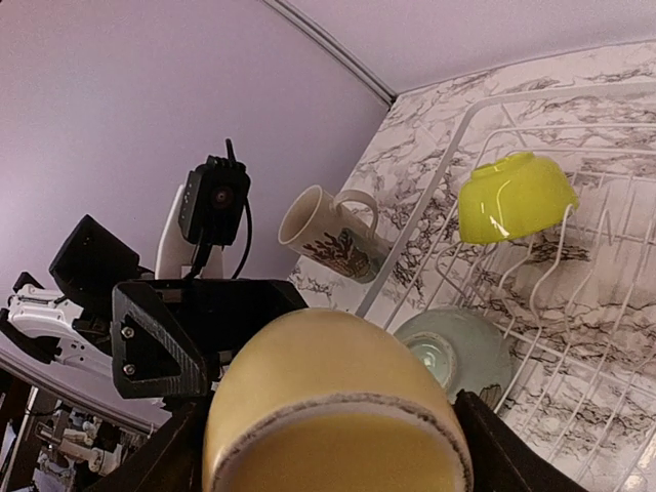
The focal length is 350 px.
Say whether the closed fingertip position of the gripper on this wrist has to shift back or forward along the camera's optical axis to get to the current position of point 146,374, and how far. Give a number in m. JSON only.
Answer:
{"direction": "forward", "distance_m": 0.073}

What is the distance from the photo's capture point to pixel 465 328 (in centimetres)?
25.1

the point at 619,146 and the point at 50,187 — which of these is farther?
the point at 50,187

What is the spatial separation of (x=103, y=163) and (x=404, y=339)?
0.662m

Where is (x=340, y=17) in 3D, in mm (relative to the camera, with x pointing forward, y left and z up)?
(661, -46, 489)

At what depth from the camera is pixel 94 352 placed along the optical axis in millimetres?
434

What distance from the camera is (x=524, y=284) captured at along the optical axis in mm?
302

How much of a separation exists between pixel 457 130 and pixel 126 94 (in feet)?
2.093

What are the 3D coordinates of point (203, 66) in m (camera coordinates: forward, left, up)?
(0.670, 0.250, 0.381)

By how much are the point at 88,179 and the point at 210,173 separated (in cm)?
58.3

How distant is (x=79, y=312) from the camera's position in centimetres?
31.3

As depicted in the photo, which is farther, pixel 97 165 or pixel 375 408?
pixel 97 165

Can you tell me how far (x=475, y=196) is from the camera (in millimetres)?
262

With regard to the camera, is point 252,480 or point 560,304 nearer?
point 252,480

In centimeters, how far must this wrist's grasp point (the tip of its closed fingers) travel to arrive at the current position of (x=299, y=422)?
3.8

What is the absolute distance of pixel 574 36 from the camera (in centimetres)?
36.0

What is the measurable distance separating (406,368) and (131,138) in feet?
2.395

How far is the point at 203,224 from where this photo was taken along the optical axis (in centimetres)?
21.1

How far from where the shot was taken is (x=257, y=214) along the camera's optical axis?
76.6 cm

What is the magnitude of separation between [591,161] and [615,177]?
0.127ft

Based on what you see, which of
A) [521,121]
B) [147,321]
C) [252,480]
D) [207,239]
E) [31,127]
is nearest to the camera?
[252,480]

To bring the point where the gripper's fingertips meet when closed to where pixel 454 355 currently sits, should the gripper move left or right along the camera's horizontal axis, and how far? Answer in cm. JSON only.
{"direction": "right", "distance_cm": 9.4}

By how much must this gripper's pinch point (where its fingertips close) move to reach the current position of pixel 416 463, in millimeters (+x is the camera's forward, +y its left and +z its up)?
(-31, -19, 5)

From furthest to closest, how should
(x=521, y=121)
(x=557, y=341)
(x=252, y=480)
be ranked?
(x=521, y=121) > (x=557, y=341) > (x=252, y=480)

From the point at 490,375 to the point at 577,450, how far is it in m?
0.097

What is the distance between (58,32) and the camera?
0.519 meters

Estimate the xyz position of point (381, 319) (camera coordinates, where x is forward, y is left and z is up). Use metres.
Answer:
(0.444, -0.080, -0.098)
